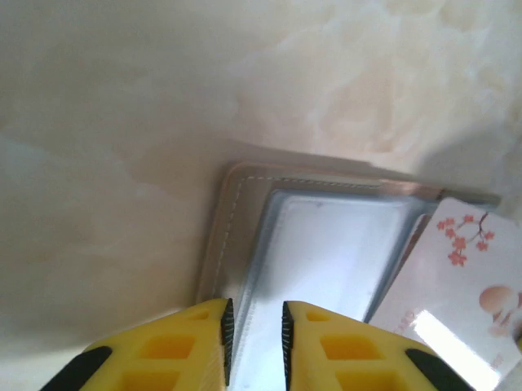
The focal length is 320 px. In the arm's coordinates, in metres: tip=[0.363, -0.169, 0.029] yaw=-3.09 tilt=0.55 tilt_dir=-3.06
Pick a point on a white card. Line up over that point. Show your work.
White card: at (461, 269)
Where the gripper would land: (248, 302)
Error right in the picture: about 0.079 m
Error up in the picture: about -0.003 m
Picture right, in the arm's axes = (cos(yaw), sin(yaw)) = (cos(-3.09), sin(-3.09)) = (-0.999, -0.052)
Picture up, in the arm's axes = (-sin(yaw), cos(yaw)) = (0.052, -0.999)
Move = error right * picture right + error up * picture up = 0.079 * (-0.999, -0.052) + (-0.003) * (0.052, -0.999) = (-0.079, -0.001) m
Target = tip + move = (0.363, -0.169) + (-0.079, -0.001) = (0.284, -0.170) m
Length of the move = sqrt((-0.079)^2 + (-0.001)^2) = 0.079 m
Lined up before the move (within 0.02 m)? 0.079 >= 0.02, so no
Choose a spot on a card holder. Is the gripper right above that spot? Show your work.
Card holder: at (216, 244)
Where the gripper would land: (248, 302)
Error right in the picture: about -0.007 m
Error up in the picture: about 0.021 m
Picture right, in the arm's axes = (cos(yaw), sin(yaw)) = (cos(-3.09), sin(-3.09)) = (-0.999, -0.052)
Picture up, in the arm's axes = (-sin(yaw), cos(yaw)) = (0.052, -0.999)
Move = error right * picture right + error up * picture up = -0.007 * (-0.999, -0.052) + 0.021 * (0.052, -0.999) = (0.008, -0.021) m
Target = tip + move = (0.363, -0.169) + (0.008, -0.021) = (0.371, -0.190) m
Length of the move = sqrt(0.008^2 + (-0.021)^2) = 0.022 m
Lined up (within 0.02 m)? 0.022 >= 0.02, so no
